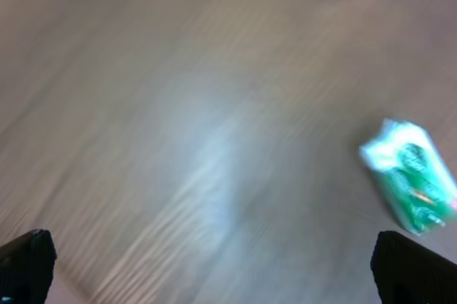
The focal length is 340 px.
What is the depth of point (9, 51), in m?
0.423
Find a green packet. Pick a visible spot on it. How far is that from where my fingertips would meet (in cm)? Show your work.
Where the fingertips would meet: at (206, 250), depth ≈ 9.5 cm
Green packet: at (427, 200), depth ≈ 30.5 cm
Ahead = object depth − fingertip depth = 30.5 − 9.5 = 21.0 cm
Right of the fingertips ≈ 20.2 cm
Down from the fingertips ≈ 3.2 cm
Straight-line distance = √(ahead² + right² + down²) = √(21.0² + 20.2² + 3.2²) = 29.3 cm
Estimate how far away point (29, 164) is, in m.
0.399
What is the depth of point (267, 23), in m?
0.373
